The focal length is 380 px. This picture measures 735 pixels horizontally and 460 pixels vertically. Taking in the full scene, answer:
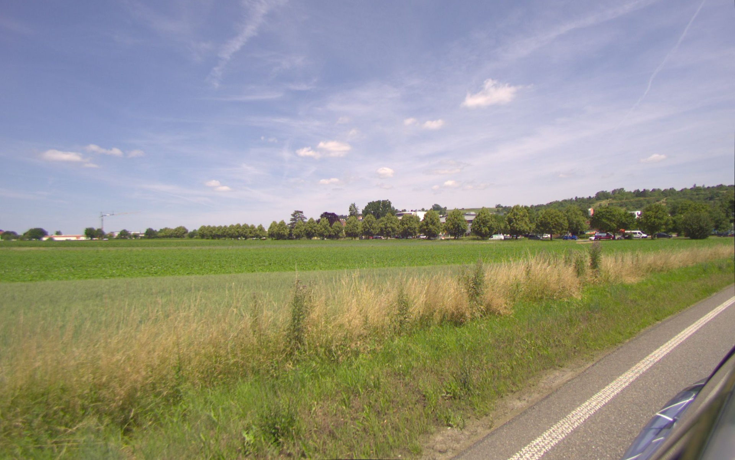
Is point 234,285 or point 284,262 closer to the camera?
point 234,285

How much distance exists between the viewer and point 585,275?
343 inches

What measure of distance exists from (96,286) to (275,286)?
642 centimetres

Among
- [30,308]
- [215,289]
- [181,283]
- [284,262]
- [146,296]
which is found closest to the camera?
[30,308]

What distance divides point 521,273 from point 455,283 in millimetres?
1794

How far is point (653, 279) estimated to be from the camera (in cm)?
990

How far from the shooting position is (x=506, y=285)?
7252 mm

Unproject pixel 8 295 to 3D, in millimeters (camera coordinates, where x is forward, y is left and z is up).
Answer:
(11694, 10908, -2060)

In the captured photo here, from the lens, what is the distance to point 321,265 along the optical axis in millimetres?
26237

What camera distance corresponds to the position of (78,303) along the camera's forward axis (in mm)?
9896

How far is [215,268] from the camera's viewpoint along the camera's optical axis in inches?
913

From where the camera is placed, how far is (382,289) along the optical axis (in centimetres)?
1149

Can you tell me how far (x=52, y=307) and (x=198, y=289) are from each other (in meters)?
3.80

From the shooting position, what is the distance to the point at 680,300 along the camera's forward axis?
25.0ft

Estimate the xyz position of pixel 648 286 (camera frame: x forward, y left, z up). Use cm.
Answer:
(906, -682, -139)

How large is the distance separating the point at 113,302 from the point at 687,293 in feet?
44.5

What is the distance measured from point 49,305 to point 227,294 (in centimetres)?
411

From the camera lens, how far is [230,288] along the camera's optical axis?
40.7ft

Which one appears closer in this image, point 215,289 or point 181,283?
point 215,289

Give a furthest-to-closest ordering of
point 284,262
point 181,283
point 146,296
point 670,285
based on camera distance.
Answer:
point 284,262
point 181,283
point 146,296
point 670,285

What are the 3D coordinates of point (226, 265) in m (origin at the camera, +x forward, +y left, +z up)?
(26.19, 9.38, -2.63)

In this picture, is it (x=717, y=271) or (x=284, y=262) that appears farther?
(x=284, y=262)

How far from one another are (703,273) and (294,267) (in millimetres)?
19733
